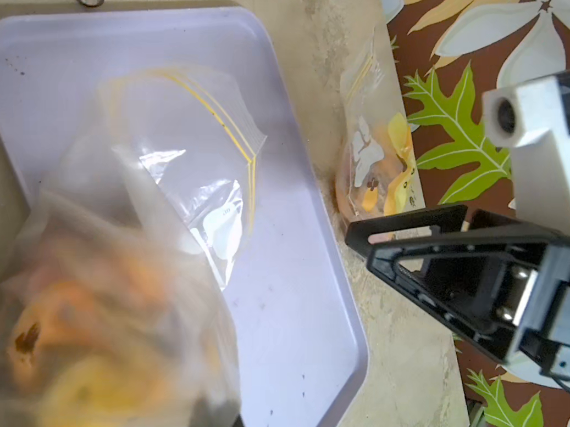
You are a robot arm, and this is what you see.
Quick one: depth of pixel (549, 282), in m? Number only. 0.207
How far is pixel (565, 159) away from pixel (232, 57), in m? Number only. 0.249
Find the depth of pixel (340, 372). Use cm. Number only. 40.9
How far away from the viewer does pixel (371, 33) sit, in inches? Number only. 23.4
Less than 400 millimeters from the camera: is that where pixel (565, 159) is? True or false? True.
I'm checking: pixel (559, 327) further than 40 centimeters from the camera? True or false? False.
